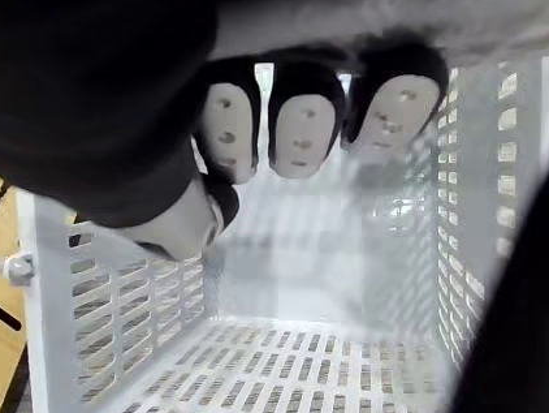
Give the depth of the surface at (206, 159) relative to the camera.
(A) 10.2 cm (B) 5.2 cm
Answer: A
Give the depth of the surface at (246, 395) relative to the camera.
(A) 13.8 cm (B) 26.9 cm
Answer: B
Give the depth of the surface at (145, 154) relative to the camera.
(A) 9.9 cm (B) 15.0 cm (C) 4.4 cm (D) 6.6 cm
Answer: D
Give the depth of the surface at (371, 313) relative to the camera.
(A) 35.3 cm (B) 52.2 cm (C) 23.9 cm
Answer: A
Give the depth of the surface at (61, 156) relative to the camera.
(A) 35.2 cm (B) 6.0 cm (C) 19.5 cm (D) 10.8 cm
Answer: B
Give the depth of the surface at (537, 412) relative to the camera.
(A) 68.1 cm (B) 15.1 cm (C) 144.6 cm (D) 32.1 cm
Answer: B
